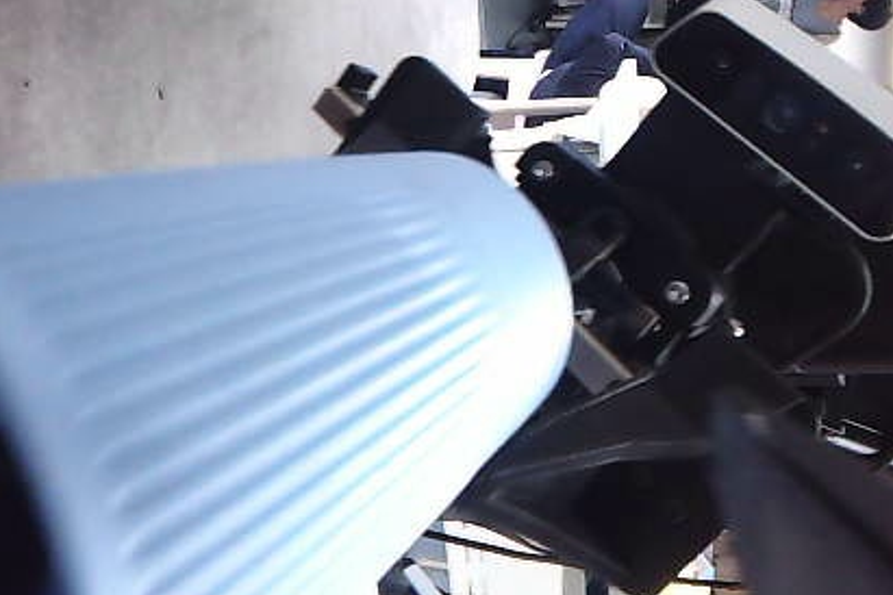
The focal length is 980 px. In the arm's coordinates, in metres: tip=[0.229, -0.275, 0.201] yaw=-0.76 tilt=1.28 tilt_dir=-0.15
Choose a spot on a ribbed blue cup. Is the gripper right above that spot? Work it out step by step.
Ribbed blue cup: pixel (248, 372)
Where the gripper would land: (400, 424)
Gap right in the image ≈ -0.030 m
Gap up in the image ≈ 0.006 m
Image right, in the arm's axes = (cos(yaw), sin(yaw)) = (cos(-0.76), sin(-0.76)) = (0.725, -0.689)
Image up, in the arm's axes = (-sin(yaw), cos(yaw)) = (0.689, 0.725)
Move = gap right · image right + gap up · image up = -0.030 · (0.725, -0.689) + 0.006 · (0.689, 0.725) = (-0.018, 0.025) m
Goal = tip + move = (0.229, -0.275) + (-0.018, 0.025) = (0.211, -0.250) m
Length of the move = √((-0.018)² + 0.025²) = 0.031 m
Lined up (within 0.02 m)? 0.031 ≥ 0.02, so no
